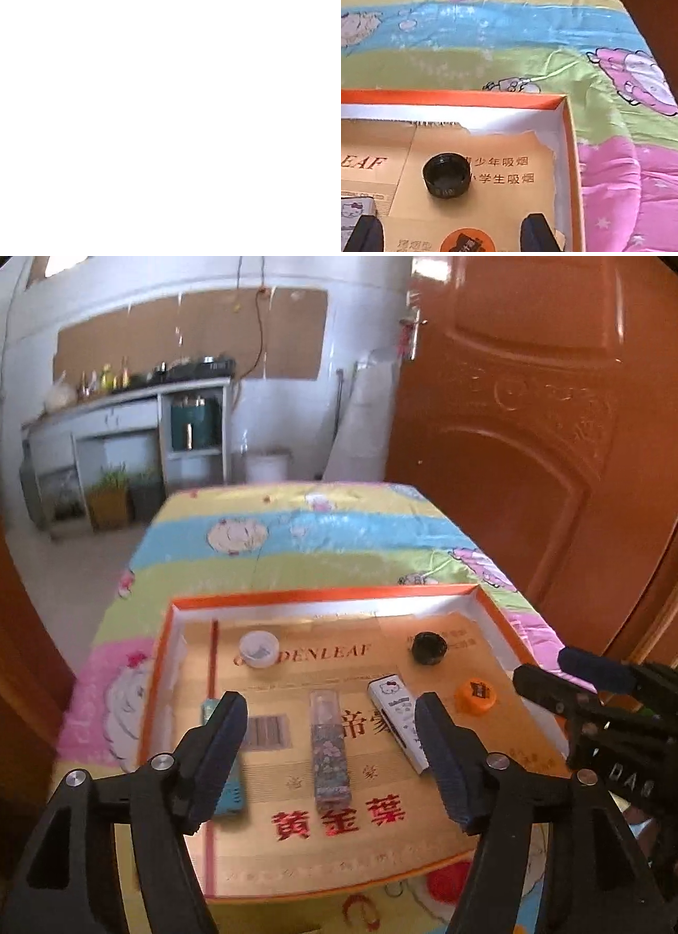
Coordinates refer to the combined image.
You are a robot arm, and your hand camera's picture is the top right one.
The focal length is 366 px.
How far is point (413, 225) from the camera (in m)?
0.21
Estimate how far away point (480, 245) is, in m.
0.19
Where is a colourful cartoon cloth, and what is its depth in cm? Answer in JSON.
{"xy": [458, 23], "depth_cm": 41.3}
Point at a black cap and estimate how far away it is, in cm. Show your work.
Pixel: (448, 174)
Opposite edges: (423, 179), (470, 173)
Apparent span = √((470 - 423)² + (179 - 173)²) = 47 px
True span ≈ 3.0 cm
Distance = focal length · true span / apparent span = 366 · 3.0 / 47 = 23.4 cm
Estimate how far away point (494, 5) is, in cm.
44.3
